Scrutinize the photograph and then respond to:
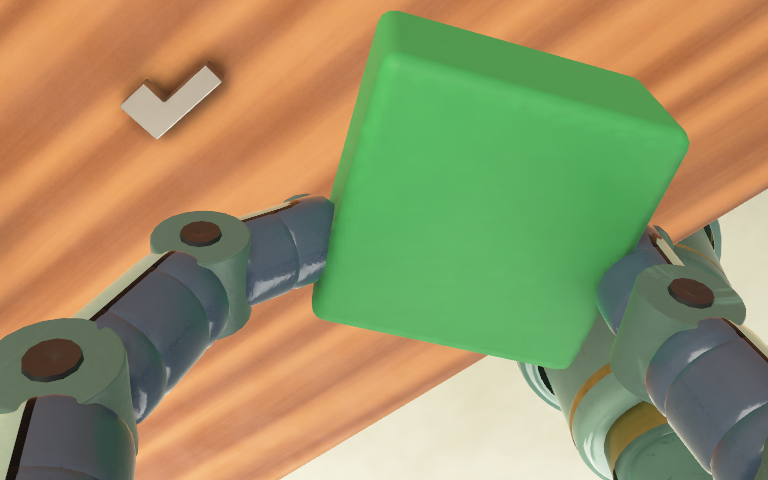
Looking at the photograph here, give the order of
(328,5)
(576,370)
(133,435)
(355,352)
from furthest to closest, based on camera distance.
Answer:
(576,370) > (355,352) > (328,5) > (133,435)

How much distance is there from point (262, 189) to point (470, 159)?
356 mm

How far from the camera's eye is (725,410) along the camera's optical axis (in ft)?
0.216

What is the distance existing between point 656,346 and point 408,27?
1.73 inches

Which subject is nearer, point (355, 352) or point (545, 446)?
point (355, 352)

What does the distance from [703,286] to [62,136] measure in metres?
0.394

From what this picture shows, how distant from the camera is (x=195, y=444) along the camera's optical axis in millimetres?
545

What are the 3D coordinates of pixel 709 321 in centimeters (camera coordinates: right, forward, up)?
(3.3, 7.3, -0.8)

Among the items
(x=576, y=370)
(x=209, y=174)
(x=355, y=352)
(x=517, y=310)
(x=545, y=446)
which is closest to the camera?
(x=517, y=310)

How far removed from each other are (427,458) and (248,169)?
4.946 feet

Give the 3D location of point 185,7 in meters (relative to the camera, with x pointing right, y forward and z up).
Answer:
(-0.100, 0.365, 0.117)

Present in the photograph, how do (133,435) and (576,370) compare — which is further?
(576,370)

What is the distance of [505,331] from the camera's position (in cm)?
9.0

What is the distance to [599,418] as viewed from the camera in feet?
2.121

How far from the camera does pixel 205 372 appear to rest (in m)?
0.504

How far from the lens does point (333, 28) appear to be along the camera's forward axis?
14.66 inches

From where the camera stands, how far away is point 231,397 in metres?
0.518

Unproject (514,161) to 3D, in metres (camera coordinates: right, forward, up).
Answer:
(0.014, 0.078, 0.008)

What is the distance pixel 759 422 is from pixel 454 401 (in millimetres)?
1667

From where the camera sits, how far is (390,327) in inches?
3.53

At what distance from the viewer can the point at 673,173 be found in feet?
0.260

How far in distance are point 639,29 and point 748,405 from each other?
349mm

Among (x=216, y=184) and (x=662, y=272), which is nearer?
(x=662, y=272)
